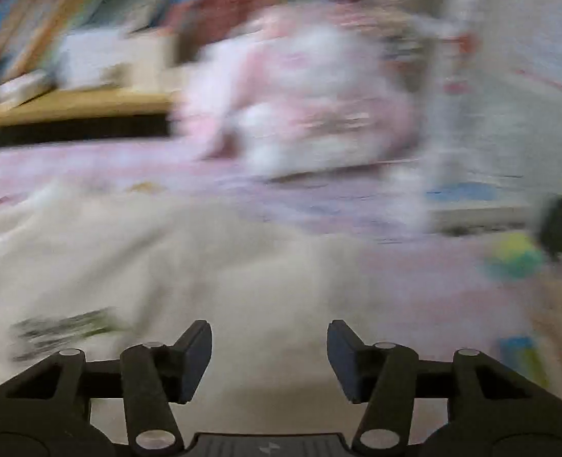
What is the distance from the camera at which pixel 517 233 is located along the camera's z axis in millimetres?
341

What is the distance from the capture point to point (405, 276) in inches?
11.91

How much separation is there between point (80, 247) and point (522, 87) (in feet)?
3.134

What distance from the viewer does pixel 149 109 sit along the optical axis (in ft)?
1.336

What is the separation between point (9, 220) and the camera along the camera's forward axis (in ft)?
0.859

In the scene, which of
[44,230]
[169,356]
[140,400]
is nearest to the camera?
[140,400]

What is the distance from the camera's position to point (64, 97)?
1.265ft

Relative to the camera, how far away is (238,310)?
250 mm

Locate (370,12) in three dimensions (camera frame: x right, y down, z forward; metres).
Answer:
(0.115, -0.273, 0.420)

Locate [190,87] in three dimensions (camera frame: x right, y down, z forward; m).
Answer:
(-0.090, -0.142, 0.358)

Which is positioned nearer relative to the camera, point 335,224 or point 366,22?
point 335,224

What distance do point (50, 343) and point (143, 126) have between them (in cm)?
30.3

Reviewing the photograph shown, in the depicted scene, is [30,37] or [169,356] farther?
[30,37]

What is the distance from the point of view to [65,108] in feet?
1.231

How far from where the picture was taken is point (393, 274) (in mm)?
303

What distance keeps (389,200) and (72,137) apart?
371mm

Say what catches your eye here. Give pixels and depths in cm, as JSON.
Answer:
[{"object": "plush toy", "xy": [305, 102], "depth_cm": 34.4}]

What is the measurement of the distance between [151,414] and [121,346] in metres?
0.164
